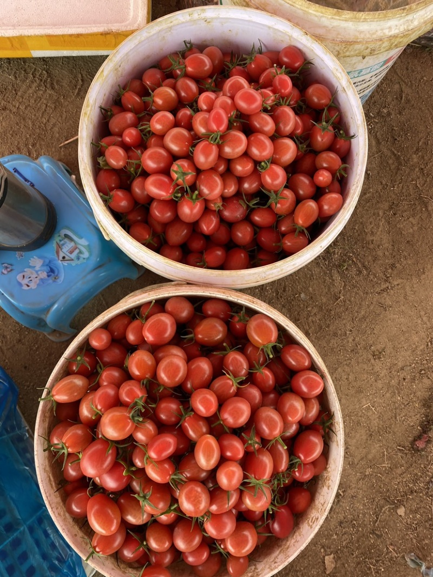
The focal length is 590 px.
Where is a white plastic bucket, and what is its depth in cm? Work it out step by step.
Location: (238, 40)
Edges: (164, 17), (295, 269)
Apparent size = √((295 - 164)² + (269 - 17)²) = 284 px
Real size ≈ 30.1 cm
Distance = focal length · real size / apparent size = 590 · 30.1 / 284 = 62.5 cm
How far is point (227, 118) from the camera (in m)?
0.583
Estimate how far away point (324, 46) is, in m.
0.615
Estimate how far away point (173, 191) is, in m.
0.592
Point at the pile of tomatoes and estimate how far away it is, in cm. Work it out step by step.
Location: (224, 157)
Edges: (99, 167), (348, 145)
Apparent size = √((348 - 99)² + (167 - 145)²) = 250 px
Real size ≈ 26.5 cm
Distance = focal length · real size / apparent size = 590 · 26.5 / 250 = 62.5 cm
